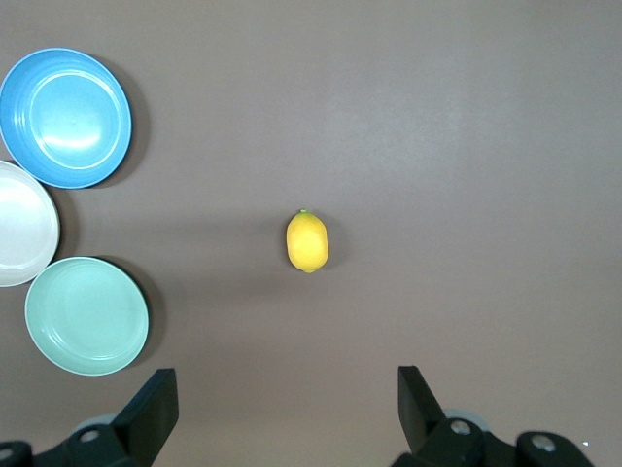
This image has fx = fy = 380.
Q1. Can you tell how far the blue plate at (x=65, y=119) is from the camera?
A1. Approx. 22.1 inches

Q2. From this vantage point, how far off is the lemon at (x=307, y=238)?
A2. Approx. 20.6 inches

Q3. What's the camera's distance to the mint-green plate at (x=87, y=316)?
A3. Approx. 23.8 inches

Q4. Is the breadth of the mint-green plate at (x=87, y=316) smaller than 20 inches?
A4. Yes

Q5. Hey, how wide's the lemon at (x=307, y=238)?
A5. Approx. 2.2 inches

Q6. From end to end, how long is the lemon at (x=307, y=238)?
A6. Approx. 3.4 inches

